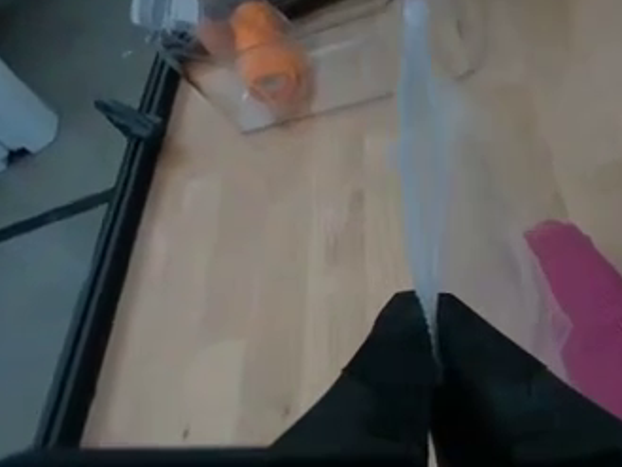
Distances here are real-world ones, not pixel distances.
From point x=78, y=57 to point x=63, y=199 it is 97 centimeters.
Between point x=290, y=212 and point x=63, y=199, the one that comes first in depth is point x=290, y=212.
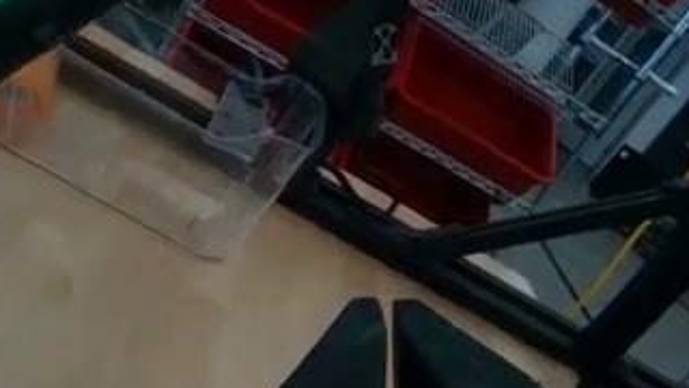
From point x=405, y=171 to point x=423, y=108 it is 23 centimeters.
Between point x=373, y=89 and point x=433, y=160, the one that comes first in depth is point x=373, y=89.
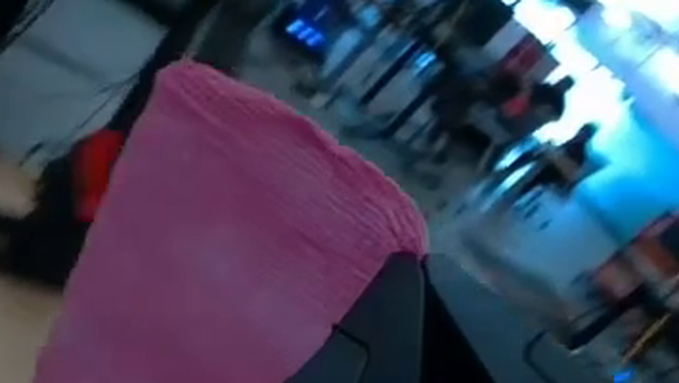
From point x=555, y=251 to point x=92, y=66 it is 354 centimeters.
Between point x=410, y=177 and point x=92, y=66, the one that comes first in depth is point x=92, y=66.
